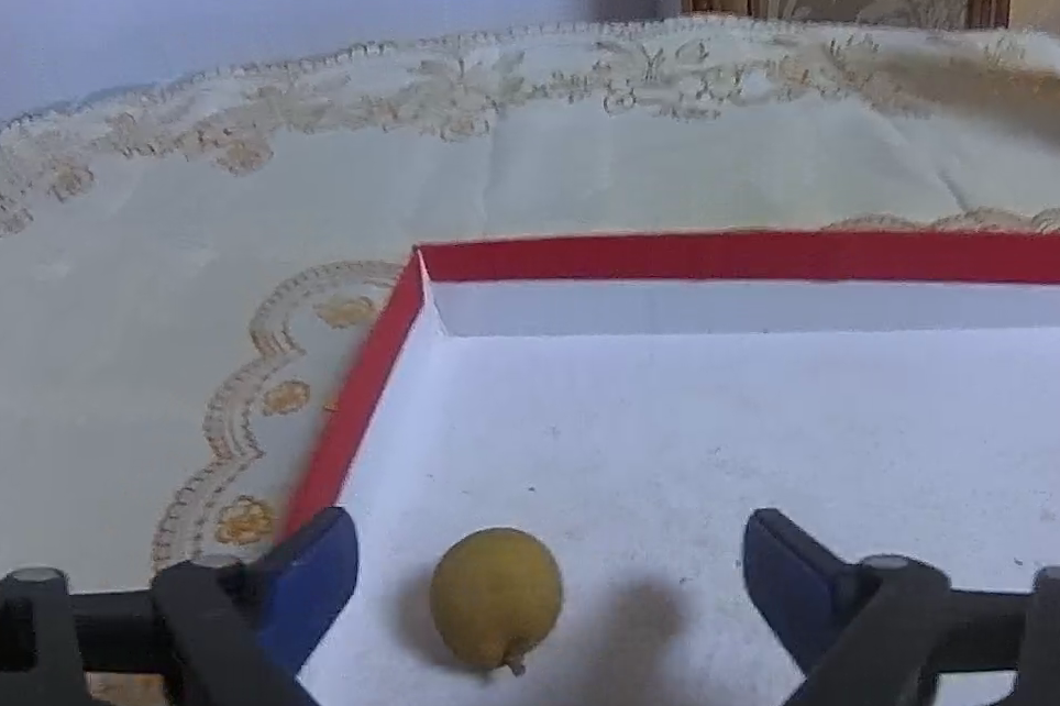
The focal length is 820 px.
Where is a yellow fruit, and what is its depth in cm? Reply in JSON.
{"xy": [497, 582], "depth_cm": 15.4}
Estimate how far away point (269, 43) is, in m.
0.79
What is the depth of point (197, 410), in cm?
25.1
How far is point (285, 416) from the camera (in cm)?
24.5
